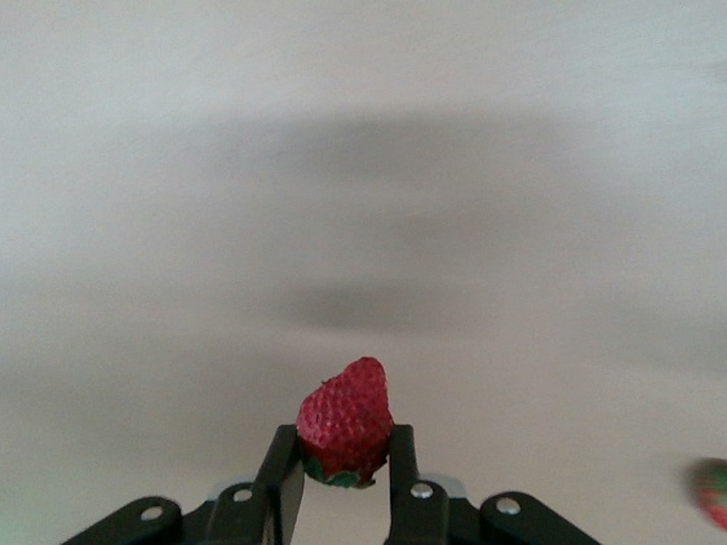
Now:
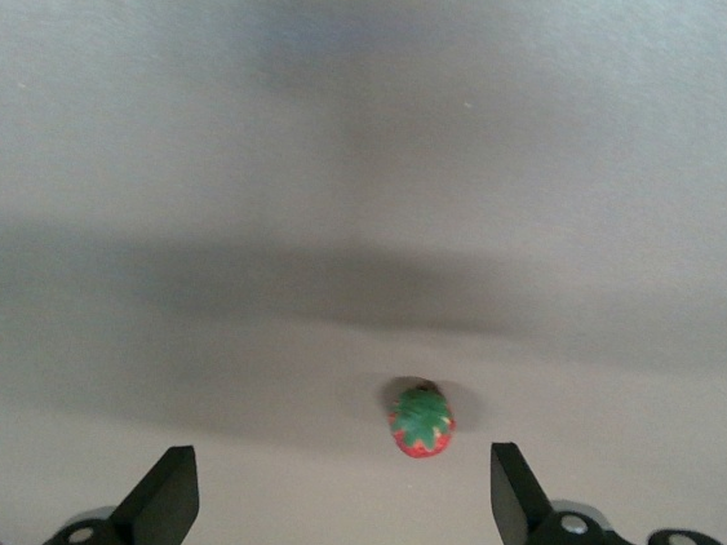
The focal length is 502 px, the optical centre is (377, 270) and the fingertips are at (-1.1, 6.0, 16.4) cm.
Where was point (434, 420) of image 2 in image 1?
out of view
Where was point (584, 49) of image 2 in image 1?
out of view
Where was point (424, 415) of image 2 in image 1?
out of view
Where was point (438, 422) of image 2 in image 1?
out of view
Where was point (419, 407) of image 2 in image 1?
out of view
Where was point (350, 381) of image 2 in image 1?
[649, 464]
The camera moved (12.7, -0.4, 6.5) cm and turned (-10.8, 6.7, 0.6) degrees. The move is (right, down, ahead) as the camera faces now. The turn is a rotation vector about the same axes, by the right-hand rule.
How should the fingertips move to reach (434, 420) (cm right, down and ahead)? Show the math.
In image 1: out of view, so can't triangulate
Depth ≈ 23.2 cm
Right of the camera = (x − centre x) × depth / focal length = (434 − 377) × 23.2 / 502 = 2.6 cm
Down from the camera = (y − centre y) × depth / focal length = (420 − 270) × 23.2 / 502 = 6.9 cm
From the fingertips = (right, down, depth) − fingertips = (2.6, 6.9, 23.2) − (-1.1, 6.0, 16.4) = (3.7, 0.9, 6.8) cm
Between the fingers? no
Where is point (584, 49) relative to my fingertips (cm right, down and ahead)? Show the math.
In image 1: out of view, so can't triangulate
Depth ≈ 17.1 cm
Right of the camera = (x − centre x) × depth / focal length = (584 − 377) × 17.1 / 502 = 7.1 cm
Down from the camera = (y − centre y) × depth / focal length = (49 − 270) × 17.1 / 502 = -7.5 cm
From the fingertips = (right, down, depth) − fingertips = (7.1, -7.5, 17.1) − (-1.1, 6.0, 16.4) = (8.2, -13.5, 0.7) cm
Between the fingers? no
